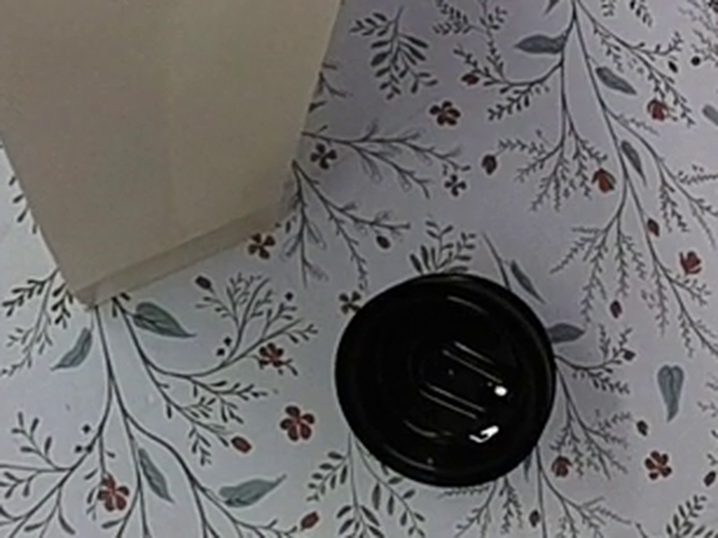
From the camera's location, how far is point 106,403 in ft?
1.21

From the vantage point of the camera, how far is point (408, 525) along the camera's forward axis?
0.38 meters

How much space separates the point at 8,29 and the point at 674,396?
39.0cm

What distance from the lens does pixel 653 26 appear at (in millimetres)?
514

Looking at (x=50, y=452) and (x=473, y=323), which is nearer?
(x=473, y=323)

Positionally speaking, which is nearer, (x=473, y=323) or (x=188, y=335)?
(x=473, y=323)

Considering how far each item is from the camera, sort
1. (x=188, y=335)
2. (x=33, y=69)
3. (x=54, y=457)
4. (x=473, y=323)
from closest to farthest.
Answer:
(x=33, y=69), (x=473, y=323), (x=54, y=457), (x=188, y=335)

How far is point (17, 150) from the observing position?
23.0 cm

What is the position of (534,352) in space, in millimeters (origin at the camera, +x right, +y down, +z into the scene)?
(67, 32, 300)

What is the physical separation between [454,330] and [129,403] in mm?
161

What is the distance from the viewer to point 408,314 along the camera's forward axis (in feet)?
1.06

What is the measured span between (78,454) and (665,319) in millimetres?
328

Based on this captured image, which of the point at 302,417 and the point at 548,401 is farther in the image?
the point at 302,417

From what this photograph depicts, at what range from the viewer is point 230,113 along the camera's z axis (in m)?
0.28

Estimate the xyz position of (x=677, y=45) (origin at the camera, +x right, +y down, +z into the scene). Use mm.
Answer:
(224, -154, 513)

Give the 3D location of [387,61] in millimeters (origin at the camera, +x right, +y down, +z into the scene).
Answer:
(17, -122, 460)

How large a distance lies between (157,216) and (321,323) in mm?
114

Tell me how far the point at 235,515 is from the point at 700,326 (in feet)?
0.94

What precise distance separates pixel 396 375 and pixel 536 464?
115mm

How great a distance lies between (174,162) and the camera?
0.946 feet

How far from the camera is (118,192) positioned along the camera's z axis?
28.7 centimetres

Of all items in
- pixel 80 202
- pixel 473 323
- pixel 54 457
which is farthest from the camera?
pixel 54 457

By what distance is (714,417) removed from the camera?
0.43 meters
